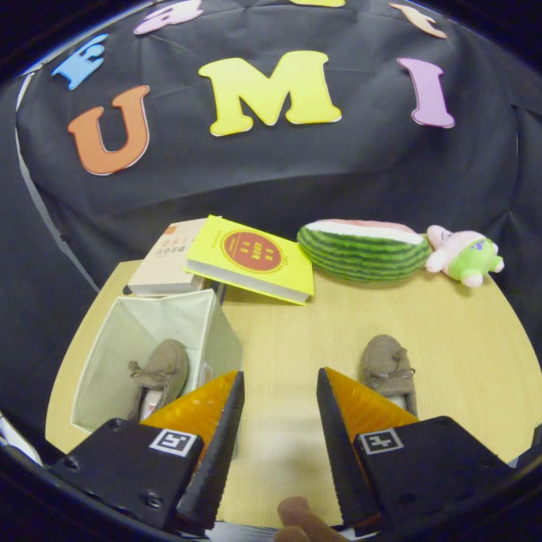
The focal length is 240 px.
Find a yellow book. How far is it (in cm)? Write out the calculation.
Position in the image: (240, 257)
Endpoints: (194, 241), (313, 280)
Size in the image = √((313 − 194)² + (280 − 241)²) = 125 px
Actual size ≈ 26.2 cm
Distance = focal length × actual size / size in the image = 240 × 26.2 / 125 = 50.3 cm
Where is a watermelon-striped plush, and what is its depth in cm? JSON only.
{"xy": [364, 251], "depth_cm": 44.4}
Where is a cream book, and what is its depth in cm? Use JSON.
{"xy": [160, 279], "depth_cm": 45.1}
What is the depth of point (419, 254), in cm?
44.1
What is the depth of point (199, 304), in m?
0.342
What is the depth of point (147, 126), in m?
0.484
